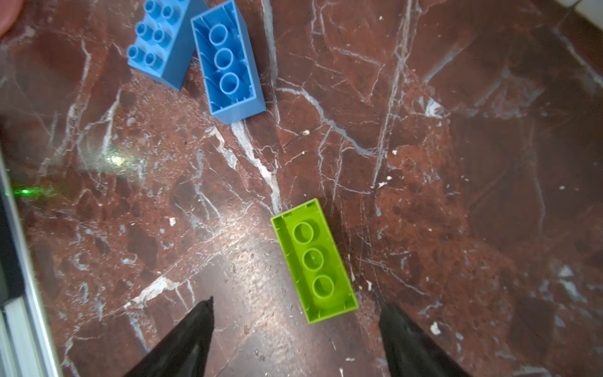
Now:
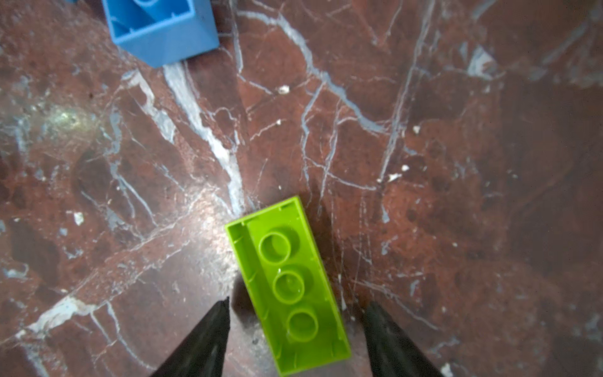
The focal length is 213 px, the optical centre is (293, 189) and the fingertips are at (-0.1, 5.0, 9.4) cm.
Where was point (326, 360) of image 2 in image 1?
[341, 310]
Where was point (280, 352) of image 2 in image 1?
[308, 306]
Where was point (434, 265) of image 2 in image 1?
[417, 245]
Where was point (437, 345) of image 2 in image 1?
[425, 307]
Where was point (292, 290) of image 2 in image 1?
[315, 262]
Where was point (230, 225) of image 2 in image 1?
[274, 218]
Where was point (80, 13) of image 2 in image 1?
[182, 95]
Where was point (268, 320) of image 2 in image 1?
[299, 284]
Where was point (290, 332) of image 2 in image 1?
[315, 292]
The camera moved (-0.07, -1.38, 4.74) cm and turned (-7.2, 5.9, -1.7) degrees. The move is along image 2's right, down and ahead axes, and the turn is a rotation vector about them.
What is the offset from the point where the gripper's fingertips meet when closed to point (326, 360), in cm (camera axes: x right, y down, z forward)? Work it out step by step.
Same point in image 1: (341, 310)
Lens distortion: small
With the camera's turn undone = (341, 310) rotated by (7.2, -5.9, 1.7) degrees = (313, 276)
Disparity in y = 276 - 360 = -84 px
Pixels from centre = 276 - 189 = 87 px
Depth = (focal length * move down - pixels from centre * move ahead) / disparity = (213 * (-1.38) - 87 * 4.74) / (-84) = (-293.94 - 412.38) / (-84) = -706.32 / (-84) = 8.4 cm
Right of the camera ~ 1.3 cm
Down from the camera ~ 6.3 cm
From the fingertips = (right, down, depth) - fingertips = (1.3, 6.3, 8.4) - (-0.1, 5.0, 9.4) = (1.4, 1.3, -1.0) cm
Would closing now pinch that exact spot? yes
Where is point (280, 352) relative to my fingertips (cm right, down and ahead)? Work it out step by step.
Same point in image 1: (308, 306)
Lens distortion: small
With the camera's turn undone = (308, 306) rotated by (7.2, -5.9, 1.7) degrees = (283, 273)
Disparity in y = 273 - 352 = -79 px
Pixels from centre = 273 - 189 = 84 px
Depth = (focal length * move down - pixels from centre * move ahead) / disparity = (213 * (-1.38) - 84 * 4.74) / (-79) = (-293.94 - 398.16) / (-79) = -692.1 / (-79) = 8.8 cm
Right of the camera ~ -0.5 cm
Down from the camera ~ 6.3 cm
From the fingertips = (right, down, depth) - fingertips = (-0.5, 6.3, 8.8) - (-0.1, 5.0, 9.4) = (-0.4, 1.3, -0.6) cm
Would closing now pinch that exact spot? yes
